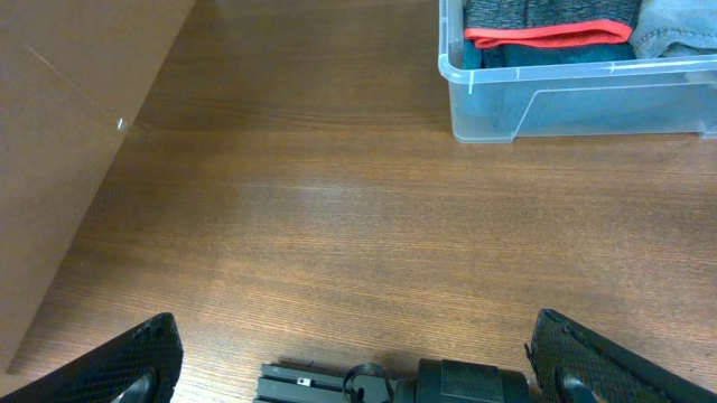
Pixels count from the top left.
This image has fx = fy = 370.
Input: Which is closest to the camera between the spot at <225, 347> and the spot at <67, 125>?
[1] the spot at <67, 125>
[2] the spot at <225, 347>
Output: 2
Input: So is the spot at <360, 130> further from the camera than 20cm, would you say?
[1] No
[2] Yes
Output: 2
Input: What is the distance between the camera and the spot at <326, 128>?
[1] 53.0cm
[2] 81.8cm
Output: 1
